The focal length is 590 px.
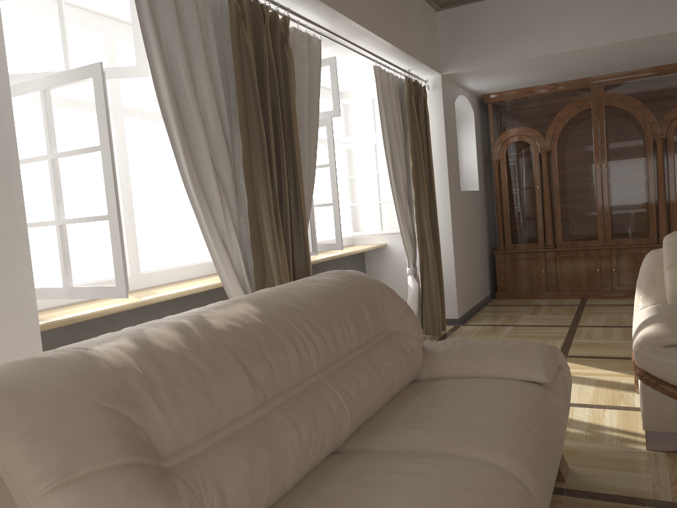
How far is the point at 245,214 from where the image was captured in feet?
9.43

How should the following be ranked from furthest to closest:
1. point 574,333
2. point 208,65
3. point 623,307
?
point 623,307
point 574,333
point 208,65

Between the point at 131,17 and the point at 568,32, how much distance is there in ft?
12.0

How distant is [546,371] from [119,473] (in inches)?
63.9

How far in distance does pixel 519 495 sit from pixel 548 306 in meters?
4.88

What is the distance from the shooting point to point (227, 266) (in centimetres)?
266

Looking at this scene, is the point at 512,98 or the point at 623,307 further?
the point at 512,98

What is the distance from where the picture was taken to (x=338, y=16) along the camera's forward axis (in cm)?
350

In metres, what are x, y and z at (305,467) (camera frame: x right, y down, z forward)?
(-0.09, 0.55, 1.50)

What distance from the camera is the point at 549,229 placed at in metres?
6.36

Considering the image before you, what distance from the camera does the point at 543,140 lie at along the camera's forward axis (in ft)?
20.7

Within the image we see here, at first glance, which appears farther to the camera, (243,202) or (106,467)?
(243,202)

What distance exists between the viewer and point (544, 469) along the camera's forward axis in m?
1.65

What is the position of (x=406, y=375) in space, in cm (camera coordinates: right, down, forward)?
(25, 45, 218)

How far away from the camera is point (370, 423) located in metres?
1.91

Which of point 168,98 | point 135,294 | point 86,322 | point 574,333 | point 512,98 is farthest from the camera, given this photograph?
point 512,98

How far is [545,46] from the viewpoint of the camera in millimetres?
4897

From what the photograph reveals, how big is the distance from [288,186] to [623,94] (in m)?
4.46

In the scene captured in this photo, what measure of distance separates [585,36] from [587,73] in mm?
1146

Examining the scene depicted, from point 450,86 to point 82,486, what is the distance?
5.21 meters

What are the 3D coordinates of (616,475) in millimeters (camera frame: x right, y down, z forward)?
(1117, 888, 2355)

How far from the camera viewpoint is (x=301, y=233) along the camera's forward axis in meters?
3.07

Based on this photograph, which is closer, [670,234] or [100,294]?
[100,294]
